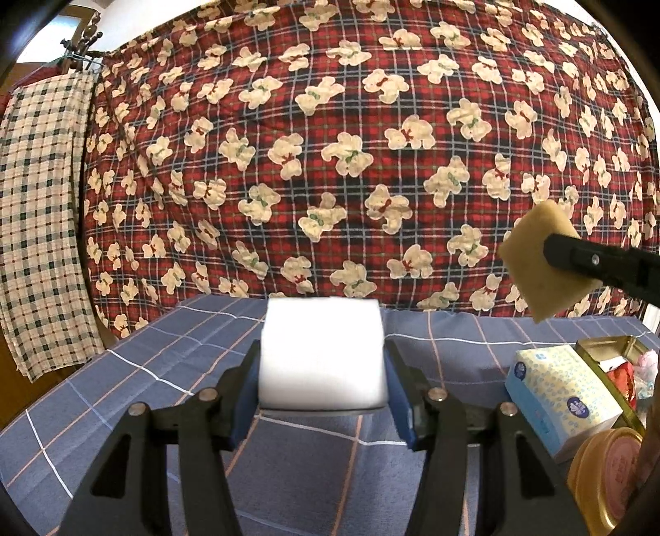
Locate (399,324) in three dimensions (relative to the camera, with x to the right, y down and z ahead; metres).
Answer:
(0.120, 0.066, 0.377)

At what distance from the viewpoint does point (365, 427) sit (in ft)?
0.64

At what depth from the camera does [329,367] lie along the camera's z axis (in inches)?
3.94

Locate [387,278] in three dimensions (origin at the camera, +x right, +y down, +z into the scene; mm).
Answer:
(107, -5, 409)

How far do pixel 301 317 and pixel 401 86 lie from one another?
0.39 m

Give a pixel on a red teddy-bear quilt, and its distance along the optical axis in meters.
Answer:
(351,144), 0.338 meters

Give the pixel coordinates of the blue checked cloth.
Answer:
[165,371]

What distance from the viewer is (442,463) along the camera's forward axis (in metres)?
0.05

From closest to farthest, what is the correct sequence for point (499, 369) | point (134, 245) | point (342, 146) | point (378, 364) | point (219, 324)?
point (378, 364) → point (499, 369) → point (342, 146) → point (219, 324) → point (134, 245)

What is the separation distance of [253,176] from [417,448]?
16.49 inches

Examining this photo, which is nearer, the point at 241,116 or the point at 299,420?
the point at 299,420

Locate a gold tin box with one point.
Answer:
(606, 346)

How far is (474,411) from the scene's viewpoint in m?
0.07

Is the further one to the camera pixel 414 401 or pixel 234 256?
pixel 234 256

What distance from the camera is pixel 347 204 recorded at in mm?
374

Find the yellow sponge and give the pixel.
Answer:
(532, 256)

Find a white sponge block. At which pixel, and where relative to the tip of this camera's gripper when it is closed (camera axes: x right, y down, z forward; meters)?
[323, 355], offset (0.000, -0.004, -0.027)

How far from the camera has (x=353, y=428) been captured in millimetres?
193

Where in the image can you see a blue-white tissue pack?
(561, 392)

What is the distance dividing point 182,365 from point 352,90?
0.46m

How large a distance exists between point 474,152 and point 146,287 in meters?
0.77

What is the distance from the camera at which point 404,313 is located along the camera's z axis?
1.349 ft

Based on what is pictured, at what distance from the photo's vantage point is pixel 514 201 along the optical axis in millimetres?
314
